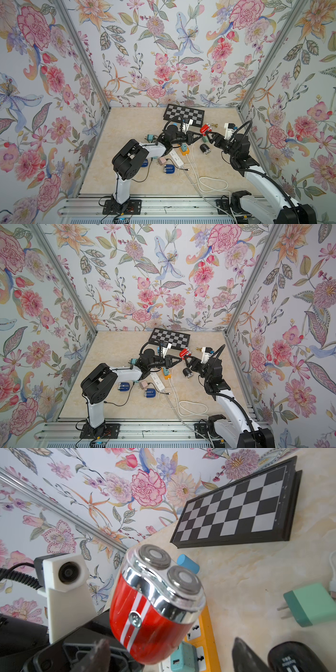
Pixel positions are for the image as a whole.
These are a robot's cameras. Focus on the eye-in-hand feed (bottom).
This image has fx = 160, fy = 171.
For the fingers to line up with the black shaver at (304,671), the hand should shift 5.9 inches right.
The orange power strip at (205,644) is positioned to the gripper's right.
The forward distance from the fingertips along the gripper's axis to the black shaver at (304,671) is 1.8 inches.
